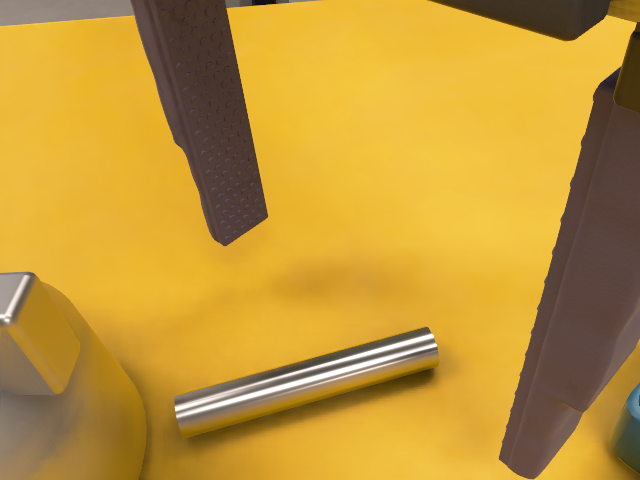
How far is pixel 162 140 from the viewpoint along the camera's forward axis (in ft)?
1.18

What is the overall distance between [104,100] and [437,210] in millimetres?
242

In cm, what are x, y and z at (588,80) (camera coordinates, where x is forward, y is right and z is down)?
(36.4, 16.4, -9.8)

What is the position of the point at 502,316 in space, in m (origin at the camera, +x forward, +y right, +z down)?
(0.245, 0.075, 0.031)

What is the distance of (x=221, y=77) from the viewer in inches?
7.89

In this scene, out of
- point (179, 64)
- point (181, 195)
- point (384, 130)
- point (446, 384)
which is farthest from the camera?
point (384, 130)

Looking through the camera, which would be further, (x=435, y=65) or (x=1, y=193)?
(x=435, y=65)

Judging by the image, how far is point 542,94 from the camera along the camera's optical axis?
14.10 inches

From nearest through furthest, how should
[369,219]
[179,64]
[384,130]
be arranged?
1. [179,64]
2. [369,219]
3. [384,130]

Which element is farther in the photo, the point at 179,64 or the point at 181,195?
the point at 181,195

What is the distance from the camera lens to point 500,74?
378mm

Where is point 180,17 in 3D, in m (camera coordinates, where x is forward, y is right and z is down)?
(0.179, -0.042, -0.067)

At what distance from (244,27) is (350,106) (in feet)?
0.48

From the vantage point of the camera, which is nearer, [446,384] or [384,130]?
[446,384]

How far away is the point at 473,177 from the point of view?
30.9cm

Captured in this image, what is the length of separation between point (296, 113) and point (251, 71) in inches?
2.59

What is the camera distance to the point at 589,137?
9.2cm

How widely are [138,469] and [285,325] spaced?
79mm

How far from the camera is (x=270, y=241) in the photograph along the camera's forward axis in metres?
0.29

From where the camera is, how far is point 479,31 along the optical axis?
16.60 inches

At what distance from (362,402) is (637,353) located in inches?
4.20

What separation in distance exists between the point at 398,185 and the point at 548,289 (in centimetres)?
19.7

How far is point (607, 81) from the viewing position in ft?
0.28
